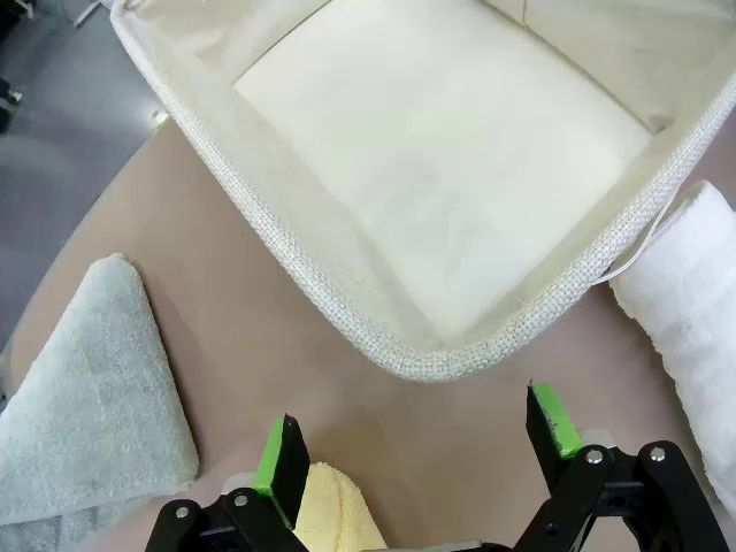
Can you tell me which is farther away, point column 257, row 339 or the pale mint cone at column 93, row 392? Point column 257, row 339.
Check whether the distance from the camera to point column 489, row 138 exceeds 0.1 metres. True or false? True.
